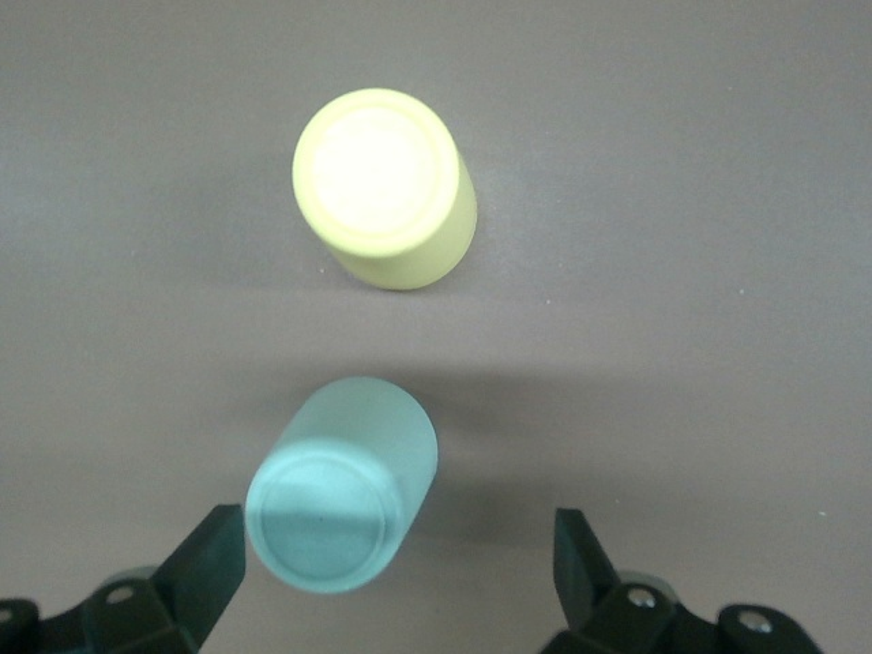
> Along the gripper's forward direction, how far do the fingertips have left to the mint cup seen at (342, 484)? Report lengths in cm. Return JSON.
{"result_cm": 1.2}
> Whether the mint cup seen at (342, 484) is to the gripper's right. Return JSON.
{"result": false}
